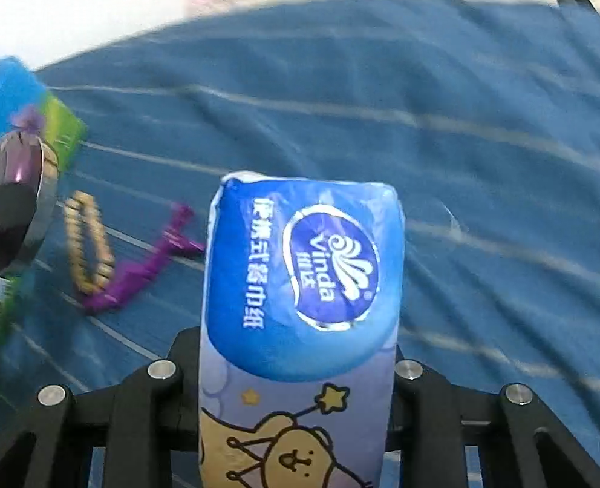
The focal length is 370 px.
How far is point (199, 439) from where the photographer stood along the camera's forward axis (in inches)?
2.70

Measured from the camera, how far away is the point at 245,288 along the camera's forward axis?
6.9 centimetres

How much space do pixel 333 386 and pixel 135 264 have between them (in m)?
0.199

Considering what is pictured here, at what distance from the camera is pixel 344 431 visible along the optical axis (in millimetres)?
67

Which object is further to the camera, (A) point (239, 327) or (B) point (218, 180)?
(B) point (218, 180)

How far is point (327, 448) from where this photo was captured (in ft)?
0.220

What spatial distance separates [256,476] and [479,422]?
5.0 centimetres

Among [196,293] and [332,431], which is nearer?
[332,431]

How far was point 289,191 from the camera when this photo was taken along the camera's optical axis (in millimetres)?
72

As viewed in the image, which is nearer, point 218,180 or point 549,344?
point 549,344

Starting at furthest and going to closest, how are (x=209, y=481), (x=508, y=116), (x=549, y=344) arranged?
(x=508, y=116) > (x=549, y=344) > (x=209, y=481)

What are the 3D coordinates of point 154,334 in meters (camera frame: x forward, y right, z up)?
(0.214, -0.089, -0.058)

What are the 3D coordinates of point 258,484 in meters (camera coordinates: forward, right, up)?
(0.066, -0.008, -0.051)

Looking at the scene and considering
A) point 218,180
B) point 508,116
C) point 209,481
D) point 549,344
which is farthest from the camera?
point 218,180

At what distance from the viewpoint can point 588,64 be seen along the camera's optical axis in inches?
7.22

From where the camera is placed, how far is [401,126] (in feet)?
0.706

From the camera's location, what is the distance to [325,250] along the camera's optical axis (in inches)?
2.77

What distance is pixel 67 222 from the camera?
0.872ft

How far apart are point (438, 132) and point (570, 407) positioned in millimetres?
176

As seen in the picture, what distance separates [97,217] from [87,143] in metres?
0.090

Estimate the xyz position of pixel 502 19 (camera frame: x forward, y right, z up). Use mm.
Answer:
(213, 157, 163)

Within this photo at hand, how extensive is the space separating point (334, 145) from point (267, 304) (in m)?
0.174

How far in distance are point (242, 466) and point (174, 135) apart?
252 millimetres
